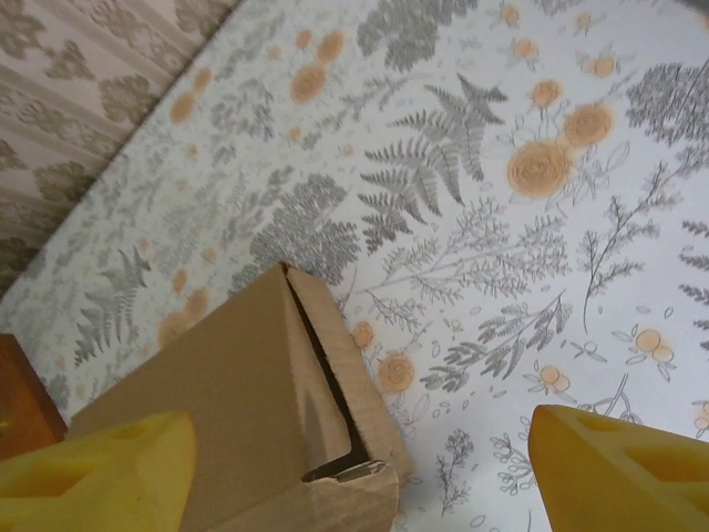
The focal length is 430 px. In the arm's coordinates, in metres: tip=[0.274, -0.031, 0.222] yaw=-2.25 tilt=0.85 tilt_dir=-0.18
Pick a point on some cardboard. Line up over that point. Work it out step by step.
Cardboard: pixel (301, 451)
Where the gripper would land: (520, 400)
Offset right in the picture ≈ -0.092 m
Offset up in the picture ≈ -0.021 m
Picture right, in the arm's axes = (cos(yaw), sin(yaw)) = (cos(-2.25), sin(-2.25)) = (-0.628, -0.778)
Picture up, in the arm's axes = (-sin(yaw), cos(yaw)) = (0.778, -0.628)
Move = offset right × picture right + offset up × picture up = -0.092 × (-0.628, -0.778) + (-0.021) × (0.778, -0.628) = (0.041, 0.085) m
New position = tip + move = (0.274, -0.031) + (0.041, 0.085) = (0.315, 0.054) m
Length of the move = √(0.041² + 0.085²) = 0.094 m
Lined up before the move (within 0.02 m)? 0.094 ≥ 0.02, so no
